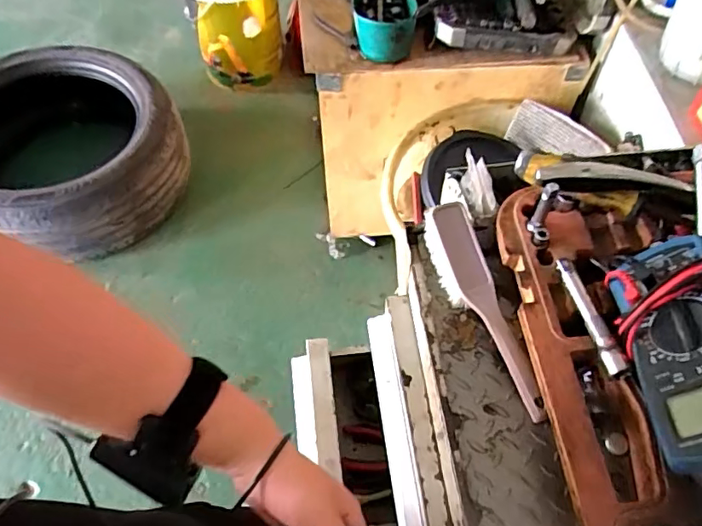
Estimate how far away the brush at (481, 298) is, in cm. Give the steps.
Edge pixels: (441, 204), (534, 423)
True span parallel to the image plane ≈ 22.3 cm
Span in the image = √((534 - 441)² + (423 - 204)²) = 238 px
Focal length ≈ 530 px
Distance = focal length · true span / span in the image = 530 · 22.3 / 238 = 49.7 cm
